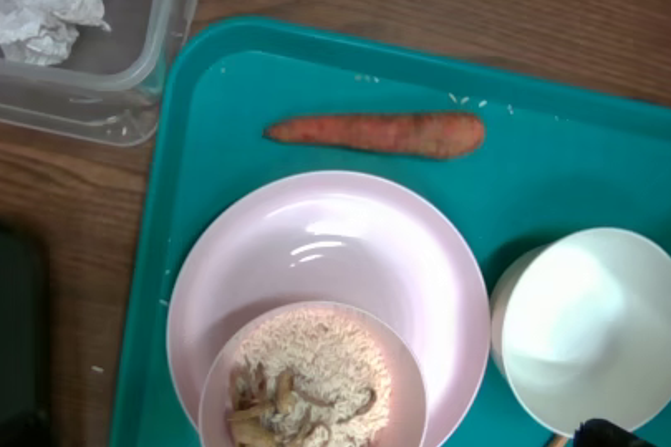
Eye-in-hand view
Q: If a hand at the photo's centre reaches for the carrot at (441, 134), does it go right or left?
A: Right
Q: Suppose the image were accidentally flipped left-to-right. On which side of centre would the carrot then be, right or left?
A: Left
